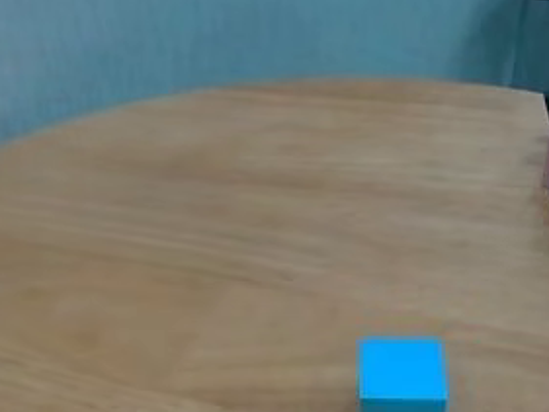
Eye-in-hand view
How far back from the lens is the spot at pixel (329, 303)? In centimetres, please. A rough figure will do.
About 35 cm

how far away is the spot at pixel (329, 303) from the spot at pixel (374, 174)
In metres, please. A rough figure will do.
About 0.11 m

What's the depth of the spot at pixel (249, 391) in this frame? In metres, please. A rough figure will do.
About 0.31 m

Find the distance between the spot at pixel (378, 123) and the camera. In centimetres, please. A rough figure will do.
About 49 cm

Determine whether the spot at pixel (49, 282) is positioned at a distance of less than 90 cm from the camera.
Yes

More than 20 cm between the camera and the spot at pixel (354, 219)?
Yes

